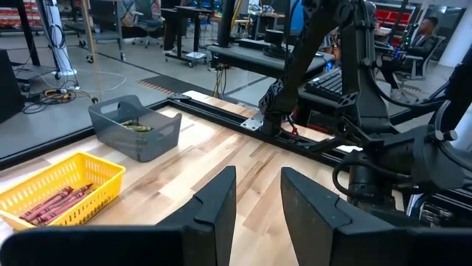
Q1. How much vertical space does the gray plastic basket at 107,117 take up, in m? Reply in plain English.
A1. As it sits, the gray plastic basket at 107,117 is 0.079 meters tall.

